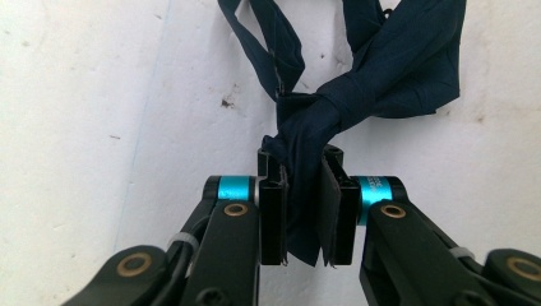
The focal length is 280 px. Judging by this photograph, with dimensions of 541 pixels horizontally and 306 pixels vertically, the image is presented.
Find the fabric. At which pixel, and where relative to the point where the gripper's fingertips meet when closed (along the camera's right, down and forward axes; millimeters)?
(306, 191), offset (1, 6, -26)

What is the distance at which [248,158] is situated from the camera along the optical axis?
129mm

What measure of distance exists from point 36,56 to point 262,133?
12.3 cm

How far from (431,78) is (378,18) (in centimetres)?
2.8

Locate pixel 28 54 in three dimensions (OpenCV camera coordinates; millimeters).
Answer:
(-124, -50, 141)

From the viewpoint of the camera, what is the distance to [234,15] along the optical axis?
0.412 feet

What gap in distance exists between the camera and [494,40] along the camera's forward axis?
12.9 centimetres

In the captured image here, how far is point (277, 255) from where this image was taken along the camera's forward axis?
7.8cm

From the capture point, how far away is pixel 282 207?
75 mm

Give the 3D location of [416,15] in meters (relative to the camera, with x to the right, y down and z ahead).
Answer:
(0.047, -0.043, 0.088)

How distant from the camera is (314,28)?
134 millimetres

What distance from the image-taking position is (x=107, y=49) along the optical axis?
139mm

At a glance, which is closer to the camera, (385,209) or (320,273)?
(385,209)

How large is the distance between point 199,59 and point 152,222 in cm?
8.2

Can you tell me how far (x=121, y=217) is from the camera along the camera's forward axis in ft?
0.428

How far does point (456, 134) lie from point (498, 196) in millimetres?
33

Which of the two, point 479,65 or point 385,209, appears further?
point 479,65
